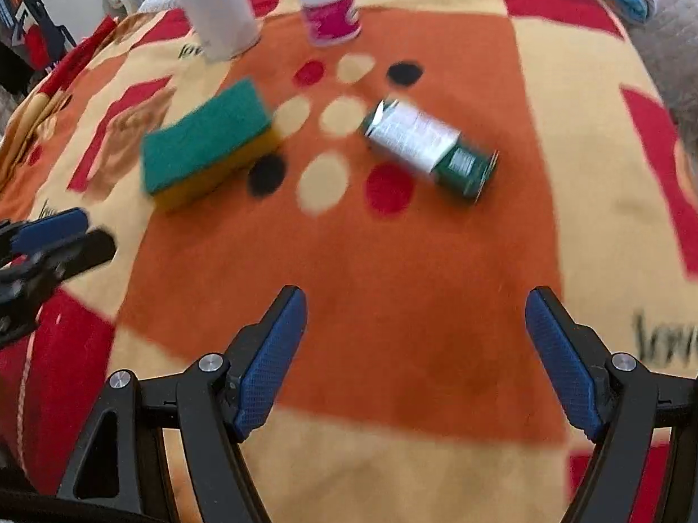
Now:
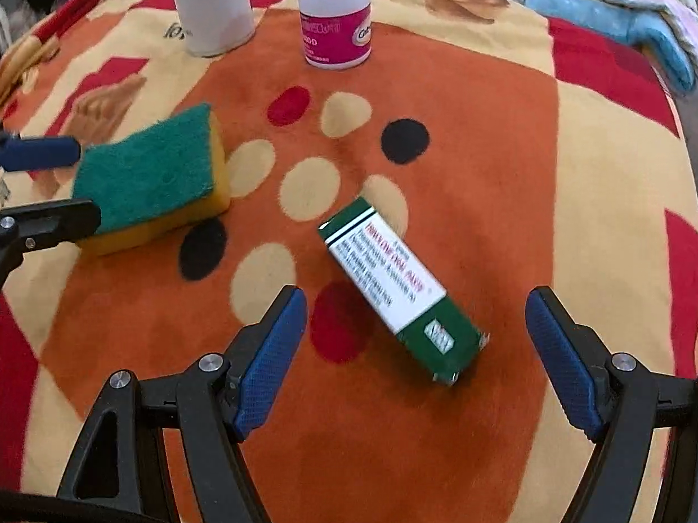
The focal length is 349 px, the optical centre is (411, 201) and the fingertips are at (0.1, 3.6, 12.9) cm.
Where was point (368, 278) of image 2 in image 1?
[402, 145]
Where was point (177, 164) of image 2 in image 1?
[233, 118]
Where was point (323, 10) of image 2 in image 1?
out of view
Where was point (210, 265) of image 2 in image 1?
[276, 184]
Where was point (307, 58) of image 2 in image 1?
[312, 41]
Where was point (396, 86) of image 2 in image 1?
[388, 43]
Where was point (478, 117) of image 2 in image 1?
[455, 50]
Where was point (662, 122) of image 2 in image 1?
[607, 31]
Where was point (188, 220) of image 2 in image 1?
[251, 158]
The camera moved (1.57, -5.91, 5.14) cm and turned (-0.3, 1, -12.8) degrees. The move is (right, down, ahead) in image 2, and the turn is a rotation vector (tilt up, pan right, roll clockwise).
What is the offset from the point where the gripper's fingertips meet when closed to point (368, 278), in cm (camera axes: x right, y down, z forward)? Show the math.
Match in image 1: (402, 145)
Lens distortion: small
With the camera's turn undone = (402, 145) rotated by (0.3, -1, 12.8) degrees = (409, 142)
Parallax in y = 142 - 278 = -136 px
Pixels from centre = 142 - 201 = -59 px
Depth = (focal length * move down - pixels from centre * move ahead) / parallax = (349 * (-5.91) - (-59) * 5.14) / (-136) = (-2062.59 - (-303.26)) / (-136) = -1759.33 / (-136) = 12.9 cm
Right of the camera = (x - centre x) * depth / focal length = (368 - 411) * 12.9 / 349 = -1.6 cm
Down from the camera = (y - centre y) * depth / focal length = (278 - 201) * 12.9 / 349 = 2.8 cm
From the fingertips = (right, down, depth) - fingertips = (-1.6, 2.8, 12.9) - (0.1, 3.6, 12.9) = (-1.7, -0.8, 0.0) cm
Between the fingers? yes
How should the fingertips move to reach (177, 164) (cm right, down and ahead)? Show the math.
Match in image 1: (233, 118)
Lens distortion: too large to triangulate
Depth by eye: about 13.9 cm
Right of the camera: about -11.2 cm
Down from the camera: about -1.8 cm
From the fingertips = (right, down, depth) - fingertips = (-11.2, -1.8, 13.9) - (0.1, 3.6, 12.9) = (-11.3, -5.4, 1.0) cm
Between the fingers? no
